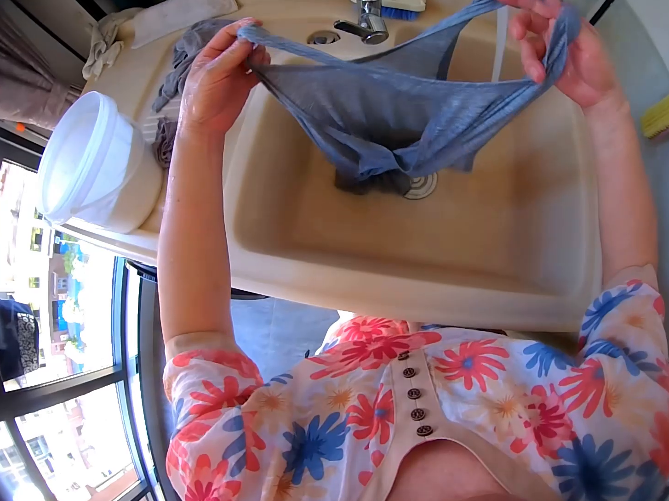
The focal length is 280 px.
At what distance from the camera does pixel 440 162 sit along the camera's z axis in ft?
1.124

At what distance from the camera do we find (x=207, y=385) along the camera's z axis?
0.626 feet

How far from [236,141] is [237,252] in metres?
0.175

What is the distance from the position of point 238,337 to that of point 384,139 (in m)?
1.128

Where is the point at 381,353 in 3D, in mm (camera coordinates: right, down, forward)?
(51, 116, 299)

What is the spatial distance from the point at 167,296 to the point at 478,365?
28.3 centimetres

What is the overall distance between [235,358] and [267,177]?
309 millimetres

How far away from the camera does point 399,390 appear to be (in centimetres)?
21.2

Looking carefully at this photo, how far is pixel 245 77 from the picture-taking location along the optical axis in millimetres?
254

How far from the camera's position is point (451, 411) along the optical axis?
0.573 feet

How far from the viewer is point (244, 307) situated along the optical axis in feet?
4.040

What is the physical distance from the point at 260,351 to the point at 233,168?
1092 millimetres

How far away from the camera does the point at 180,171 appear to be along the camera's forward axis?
225mm

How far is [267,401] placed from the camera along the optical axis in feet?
0.665

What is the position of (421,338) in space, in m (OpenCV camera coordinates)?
(0.101, 0.104, 0.311)

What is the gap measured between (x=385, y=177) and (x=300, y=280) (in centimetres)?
33.9

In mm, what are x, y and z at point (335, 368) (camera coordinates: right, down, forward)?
(-1, 127, 288)

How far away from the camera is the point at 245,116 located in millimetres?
405
